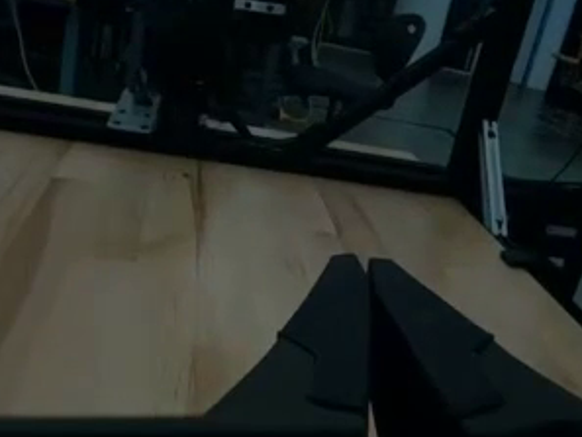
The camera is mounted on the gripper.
Prompt: What's the distance from my viewpoint to pixel x=402, y=157 (inches)? Format: JSON
Response: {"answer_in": 34}

Prompt: depth from camera for pixel x=48, y=100
Use inches. Format: JSON
Response: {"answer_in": 31}

Prompt: Camera distance of pixel x=232, y=279 (inches)? Format: JSON
Response: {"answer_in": 20}

Prompt: Camera distance of pixel x=167, y=402 (inches)? Format: JSON
Response: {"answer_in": 14}

Prompt: delta depth pixel x=402, y=36 vs pixel x=91, y=243 (inches)? Format: JSON
Response: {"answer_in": 84}

Prompt: depth of pixel x=318, y=273
Use inches. Format: JSON
Response: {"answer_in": 21}

